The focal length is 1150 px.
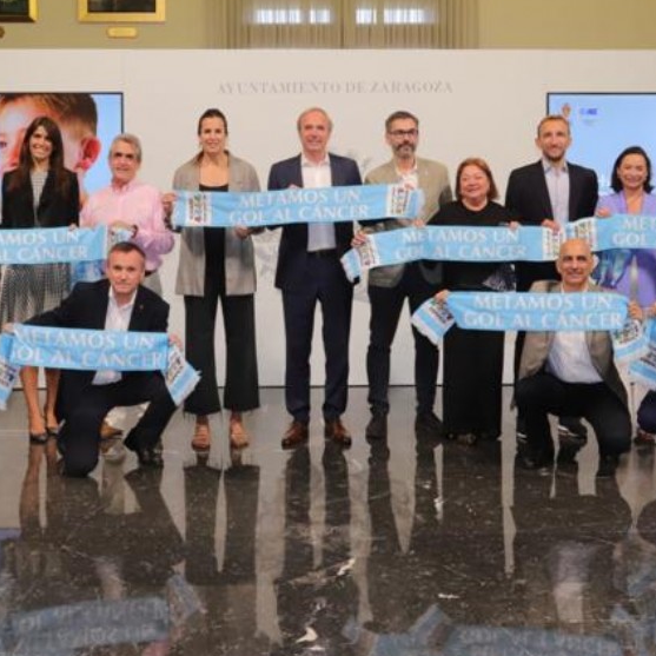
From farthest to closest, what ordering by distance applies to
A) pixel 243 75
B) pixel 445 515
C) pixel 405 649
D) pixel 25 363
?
pixel 243 75 > pixel 25 363 > pixel 445 515 > pixel 405 649

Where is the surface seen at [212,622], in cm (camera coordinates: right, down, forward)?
(-34, 85, 334)

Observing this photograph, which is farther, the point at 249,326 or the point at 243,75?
the point at 243,75

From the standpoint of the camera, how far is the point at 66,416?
5.72m

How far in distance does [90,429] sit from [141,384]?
1.09 feet

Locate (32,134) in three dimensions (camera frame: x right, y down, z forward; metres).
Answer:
(-1.52, -0.99, 5.87)

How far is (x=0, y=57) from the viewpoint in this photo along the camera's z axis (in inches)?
324

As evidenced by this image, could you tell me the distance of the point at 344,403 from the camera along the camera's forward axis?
20.0ft

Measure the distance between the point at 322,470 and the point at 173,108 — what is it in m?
3.85

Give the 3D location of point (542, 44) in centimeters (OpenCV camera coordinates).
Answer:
(264, -350, 1412)

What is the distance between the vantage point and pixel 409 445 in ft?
19.7

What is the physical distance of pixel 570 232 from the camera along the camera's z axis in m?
5.95

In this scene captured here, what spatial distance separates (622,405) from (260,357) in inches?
140

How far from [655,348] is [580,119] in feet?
11.1

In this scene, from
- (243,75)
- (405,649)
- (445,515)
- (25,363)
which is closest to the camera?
(405,649)

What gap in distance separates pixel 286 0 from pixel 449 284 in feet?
28.5

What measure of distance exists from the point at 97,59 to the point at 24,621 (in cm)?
570

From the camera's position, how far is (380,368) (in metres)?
6.20

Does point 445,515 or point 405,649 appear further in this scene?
point 445,515

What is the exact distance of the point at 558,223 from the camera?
612cm

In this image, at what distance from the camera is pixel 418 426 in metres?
6.54

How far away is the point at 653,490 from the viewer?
16.5 ft
